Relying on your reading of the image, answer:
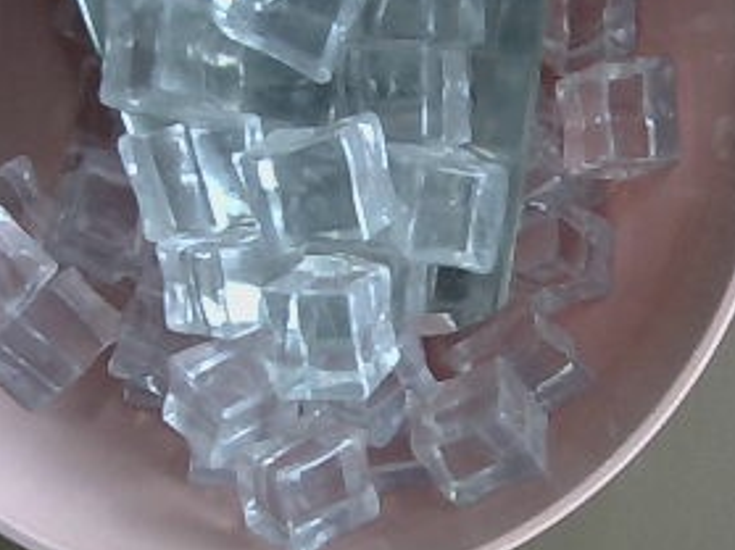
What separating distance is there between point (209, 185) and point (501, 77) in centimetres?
6.3

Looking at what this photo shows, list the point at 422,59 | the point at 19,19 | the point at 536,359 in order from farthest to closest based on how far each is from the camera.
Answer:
the point at 19,19, the point at 536,359, the point at 422,59

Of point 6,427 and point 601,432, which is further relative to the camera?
point 6,427

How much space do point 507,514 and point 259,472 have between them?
0.06 m

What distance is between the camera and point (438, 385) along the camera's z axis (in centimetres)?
26.6

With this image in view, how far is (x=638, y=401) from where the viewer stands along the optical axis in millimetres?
246

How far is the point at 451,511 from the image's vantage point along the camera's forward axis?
0.856 feet

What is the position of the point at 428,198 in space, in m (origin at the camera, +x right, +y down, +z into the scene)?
(0.012, -0.015, 0.246)

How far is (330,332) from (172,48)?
0.07 metres

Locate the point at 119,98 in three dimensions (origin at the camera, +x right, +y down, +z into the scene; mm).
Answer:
(-50, -36, 252)

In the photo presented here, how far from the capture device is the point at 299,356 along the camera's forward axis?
25.3 centimetres

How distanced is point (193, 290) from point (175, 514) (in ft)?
0.18

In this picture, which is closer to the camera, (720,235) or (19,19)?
(720,235)

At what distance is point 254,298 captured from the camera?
25.3 centimetres

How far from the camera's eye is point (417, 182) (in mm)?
245

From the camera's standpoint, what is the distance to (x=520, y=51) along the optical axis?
9.57 inches

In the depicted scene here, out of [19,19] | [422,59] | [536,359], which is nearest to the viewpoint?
[422,59]

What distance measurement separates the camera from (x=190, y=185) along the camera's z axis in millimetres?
252

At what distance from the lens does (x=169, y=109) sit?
0.25 metres

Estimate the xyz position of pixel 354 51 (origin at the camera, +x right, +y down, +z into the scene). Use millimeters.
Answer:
(-2, -44, 246)

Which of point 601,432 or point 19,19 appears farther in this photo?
point 19,19

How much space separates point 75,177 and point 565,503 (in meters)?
0.14

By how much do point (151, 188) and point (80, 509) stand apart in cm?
7.1
